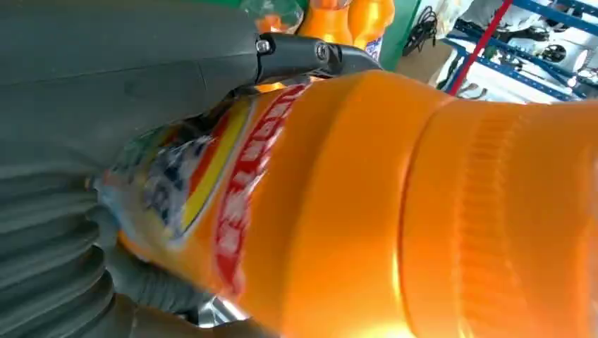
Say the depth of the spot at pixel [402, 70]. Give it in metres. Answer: 0.959 metres
